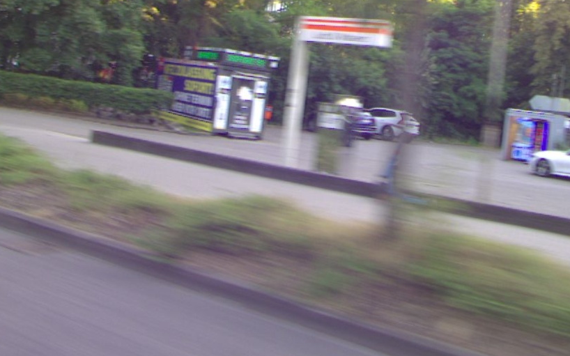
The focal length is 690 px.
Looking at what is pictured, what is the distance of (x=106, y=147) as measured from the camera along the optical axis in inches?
586

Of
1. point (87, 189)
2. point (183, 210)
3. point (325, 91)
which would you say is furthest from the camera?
point (325, 91)

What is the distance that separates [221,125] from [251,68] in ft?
8.20

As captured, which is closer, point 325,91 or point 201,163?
point 201,163

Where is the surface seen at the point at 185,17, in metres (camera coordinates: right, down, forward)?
(-5.53, -8.67, 38.58)

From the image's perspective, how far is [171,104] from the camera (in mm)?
27114

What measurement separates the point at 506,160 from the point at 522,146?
0.93m

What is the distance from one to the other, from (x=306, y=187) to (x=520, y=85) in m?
46.1

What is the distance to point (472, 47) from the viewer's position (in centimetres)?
4534

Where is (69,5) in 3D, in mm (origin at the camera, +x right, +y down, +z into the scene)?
(-8284, -6438, 26847)

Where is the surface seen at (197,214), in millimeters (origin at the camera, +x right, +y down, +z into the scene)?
(-822, 329, 6709)

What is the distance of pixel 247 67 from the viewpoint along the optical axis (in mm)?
27508

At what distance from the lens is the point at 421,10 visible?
579cm

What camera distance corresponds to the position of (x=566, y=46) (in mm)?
46311

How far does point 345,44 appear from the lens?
40.5ft

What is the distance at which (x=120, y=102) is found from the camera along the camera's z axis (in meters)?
26.8

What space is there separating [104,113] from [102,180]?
20837 millimetres

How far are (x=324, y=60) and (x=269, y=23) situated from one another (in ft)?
14.5

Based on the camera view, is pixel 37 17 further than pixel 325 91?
No

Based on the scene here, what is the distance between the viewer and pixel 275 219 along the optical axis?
20.9 feet

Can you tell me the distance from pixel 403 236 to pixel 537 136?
86.6 ft

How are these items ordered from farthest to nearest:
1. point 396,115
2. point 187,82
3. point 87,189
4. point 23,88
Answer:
1. point 187,82
2. point 23,88
3. point 87,189
4. point 396,115
